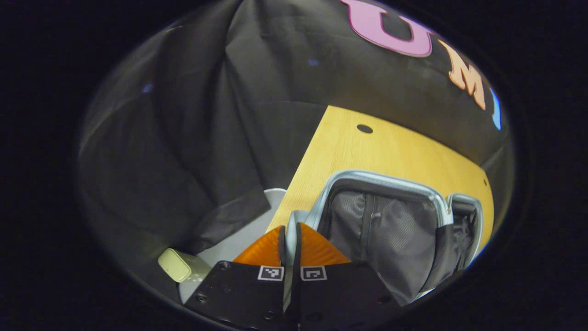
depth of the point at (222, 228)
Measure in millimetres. The point at (222, 228) sits about 627 mm away.
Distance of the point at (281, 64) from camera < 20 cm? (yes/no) no
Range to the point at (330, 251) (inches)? About 3.4 in from the camera.
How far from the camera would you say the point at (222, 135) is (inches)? 19.3 in from the camera.
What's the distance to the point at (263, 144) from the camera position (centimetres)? Roughly 66.2 cm.
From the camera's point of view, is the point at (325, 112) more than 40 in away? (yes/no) no
